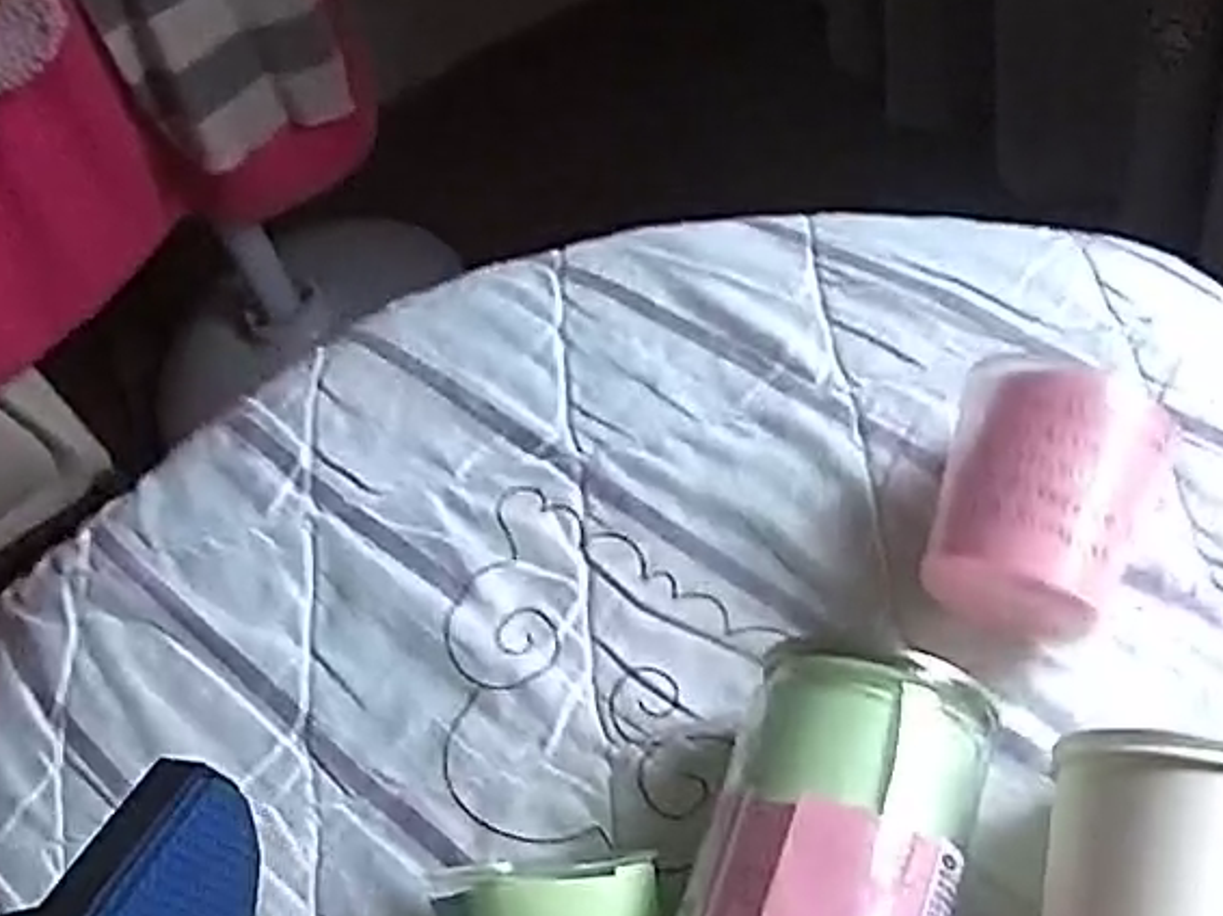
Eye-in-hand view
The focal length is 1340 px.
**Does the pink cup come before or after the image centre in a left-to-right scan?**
after

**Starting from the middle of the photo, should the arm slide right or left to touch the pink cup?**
right

